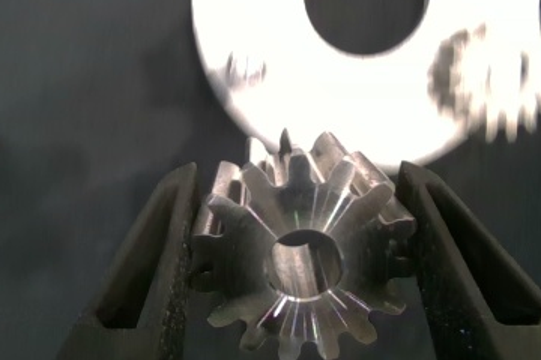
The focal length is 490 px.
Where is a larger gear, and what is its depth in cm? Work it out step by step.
Location: (302, 225)
Edges: (193, 247), (403, 247)
Apparent size = 403 - 193 = 210 px
Physical size ≈ 4.4 cm
Distance = focal length * physical size / apparent size = 490 * 4.4 / 210 = 10.3 cm
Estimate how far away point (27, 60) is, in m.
0.202
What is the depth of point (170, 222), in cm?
10.2
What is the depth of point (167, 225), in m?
0.101
